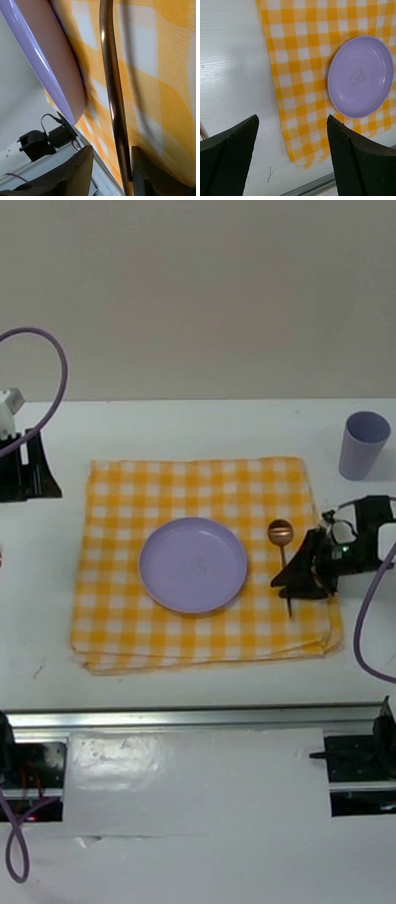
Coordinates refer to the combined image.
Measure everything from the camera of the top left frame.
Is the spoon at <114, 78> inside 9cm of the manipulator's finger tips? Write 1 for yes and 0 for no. 1
